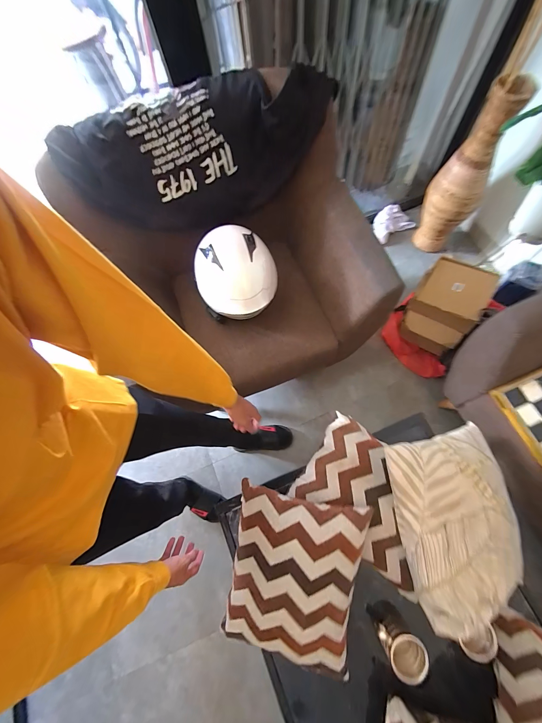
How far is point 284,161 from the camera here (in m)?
0.888

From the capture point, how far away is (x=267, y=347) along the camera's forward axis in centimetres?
98.2

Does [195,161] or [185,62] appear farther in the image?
[185,62]

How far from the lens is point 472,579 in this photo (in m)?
0.457

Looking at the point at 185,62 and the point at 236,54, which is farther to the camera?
the point at 236,54

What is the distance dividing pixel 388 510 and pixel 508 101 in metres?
1.383

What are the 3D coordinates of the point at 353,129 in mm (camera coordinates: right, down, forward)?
(474, -1299, 1643)

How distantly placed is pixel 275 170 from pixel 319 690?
1374 millimetres

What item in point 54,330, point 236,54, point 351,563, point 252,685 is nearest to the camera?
point 54,330

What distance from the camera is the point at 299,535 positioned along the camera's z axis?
55.3 cm

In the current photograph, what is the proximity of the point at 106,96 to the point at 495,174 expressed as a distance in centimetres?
206.8

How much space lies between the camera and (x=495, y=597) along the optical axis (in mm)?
450

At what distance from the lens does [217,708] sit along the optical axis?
0.942m

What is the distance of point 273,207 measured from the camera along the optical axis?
954 millimetres

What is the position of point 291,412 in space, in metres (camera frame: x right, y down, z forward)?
(0.106, 0.256, 1.352)

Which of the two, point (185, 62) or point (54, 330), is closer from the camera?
point (54, 330)

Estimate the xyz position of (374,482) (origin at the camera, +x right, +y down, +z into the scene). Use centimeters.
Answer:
(23.9, 28.0, 61.8)

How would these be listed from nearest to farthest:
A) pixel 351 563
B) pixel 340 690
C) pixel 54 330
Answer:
pixel 54 330 → pixel 351 563 → pixel 340 690

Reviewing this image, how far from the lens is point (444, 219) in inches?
52.59

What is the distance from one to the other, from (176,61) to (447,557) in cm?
169.1

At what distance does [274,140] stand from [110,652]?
72.43 inches

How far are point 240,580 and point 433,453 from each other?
0.500 m

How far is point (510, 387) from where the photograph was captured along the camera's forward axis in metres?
0.829
